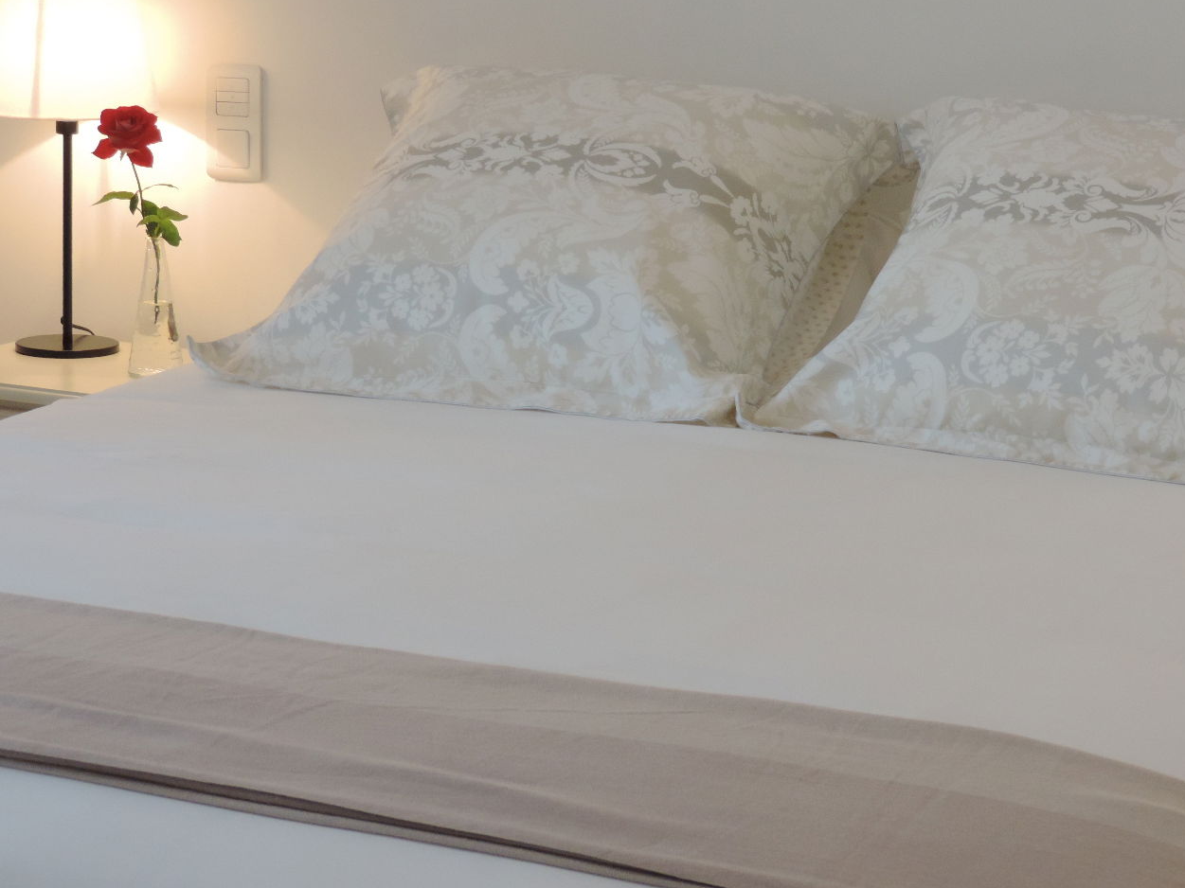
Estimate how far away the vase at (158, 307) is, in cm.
401.6
